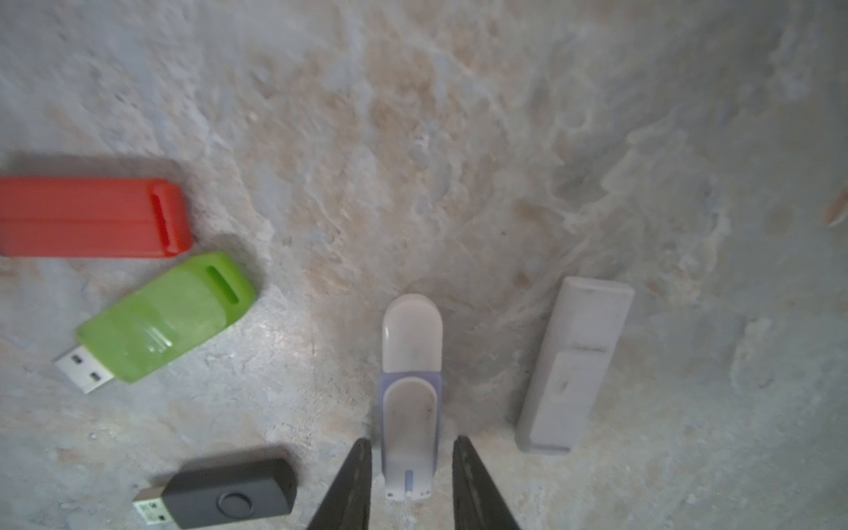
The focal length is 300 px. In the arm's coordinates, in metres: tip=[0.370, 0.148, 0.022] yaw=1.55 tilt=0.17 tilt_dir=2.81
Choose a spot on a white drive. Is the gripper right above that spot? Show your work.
White drive: at (410, 391)
Spot straight below the gripper: (413, 450)
Error right in the image ≈ -0.001 m
Error up in the image ≈ 0.024 m
Image right, in the arm's axes = (cos(yaw), sin(yaw)) = (cos(1.55), sin(1.55)) = (0.021, 1.000)
Image up, in the arm's axes = (-sin(yaw), cos(yaw)) = (-1.000, 0.021)
Move = error right × image right + error up × image up = -0.001 × (0.021, 1.000) + 0.024 × (-1.000, 0.021) = (-0.024, 0.000) m
Target = tip + move = (0.370, 0.148) + (-0.024, 0.000) = (0.346, 0.148) m
Distance to move = √((-0.024)² + 0.000²) = 0.024 m
Lined up (within 0.02 m)? 0.024 ≥ 0.02, so no
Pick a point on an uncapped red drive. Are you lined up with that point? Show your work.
Uncapped red drive: at (92, 216)
Spot straight below the gripper: (413, 450)
Error right in the image ≈ -0.073 m
Error up in the image ≈ 0.069 m
Image right, in the arm's axes = (cos(yaw), sin(yaw)) = (cos(1.55), sin(1.55)) = (0.021, 1.000)
Image up, in the arm's axes = (-sin(yaw), cos(yaw)) = (-1.000, 0.021)
Move = error right × image right + error up × image up = -0.073 × (0.021, 1.000) + 0.069 × (-1.000, 0.021) = (-0.071, -0.072) m
Target = tip + move = (0.370, 0.148) + (-0.071, -0.072) = (0.299, 0.076) m
Distance to move = √((-0.071)² + (-0.072)²) = 0.101 m
Lined up (within 0.02 m)? 0.101 ≥ 0.02, so no
